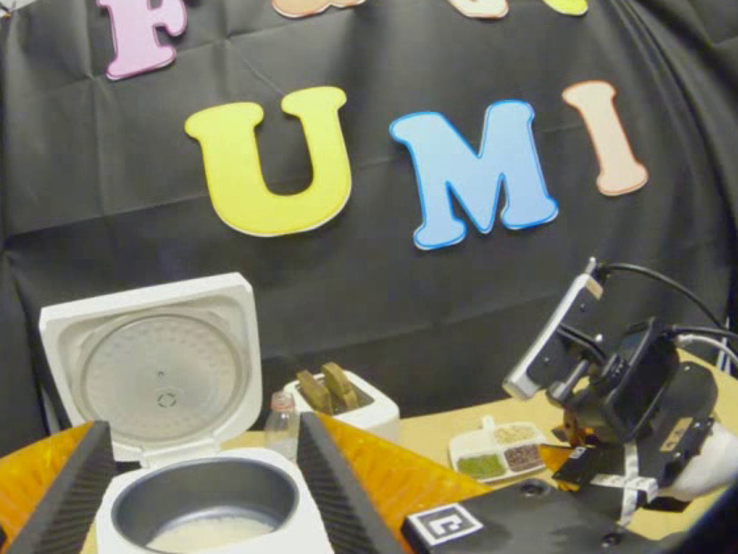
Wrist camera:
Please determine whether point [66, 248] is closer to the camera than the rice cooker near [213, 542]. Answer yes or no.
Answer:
no
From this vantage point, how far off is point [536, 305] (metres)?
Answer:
0.977m
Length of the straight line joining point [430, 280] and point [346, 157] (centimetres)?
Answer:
35.9cm
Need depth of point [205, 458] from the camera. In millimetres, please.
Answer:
509mm
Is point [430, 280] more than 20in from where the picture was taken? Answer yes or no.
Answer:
yes
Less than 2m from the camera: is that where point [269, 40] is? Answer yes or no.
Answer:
yes
